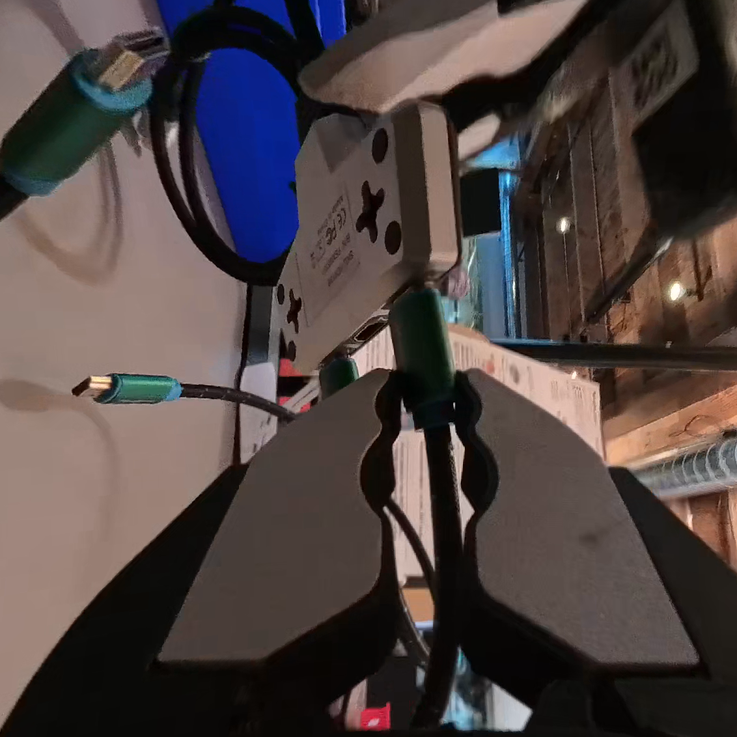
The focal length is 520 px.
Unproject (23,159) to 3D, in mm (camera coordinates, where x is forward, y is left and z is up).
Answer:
(132, 75, 46)

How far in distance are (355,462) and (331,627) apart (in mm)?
33

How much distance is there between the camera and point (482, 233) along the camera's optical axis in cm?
205.2

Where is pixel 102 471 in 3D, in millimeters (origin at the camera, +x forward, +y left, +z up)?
(294, 138, -56)

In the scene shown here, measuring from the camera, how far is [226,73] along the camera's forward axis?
39.7 centimetres

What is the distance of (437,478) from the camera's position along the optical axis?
0.395ft

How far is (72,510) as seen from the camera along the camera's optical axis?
0.877 feet

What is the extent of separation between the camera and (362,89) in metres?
0.151

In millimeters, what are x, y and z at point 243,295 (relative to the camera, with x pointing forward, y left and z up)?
(568, 123, 72)

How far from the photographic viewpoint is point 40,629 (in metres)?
0.240

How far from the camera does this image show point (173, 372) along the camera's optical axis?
1.276ft

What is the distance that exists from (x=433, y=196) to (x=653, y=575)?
88 mm

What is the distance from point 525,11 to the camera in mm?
152

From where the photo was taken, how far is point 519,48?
16.9 centimetres
